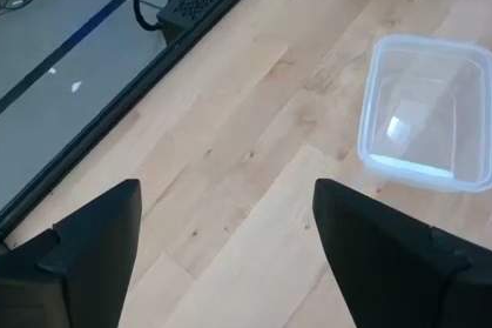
1. need to line the fingers up with the box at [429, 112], which way, left or right? Reply in plain English.
Measured against the claw, the box lies right.
2. What is the distance between the camera and the box? Reply in plain English.
The box is at a depth of 0.429 metres.
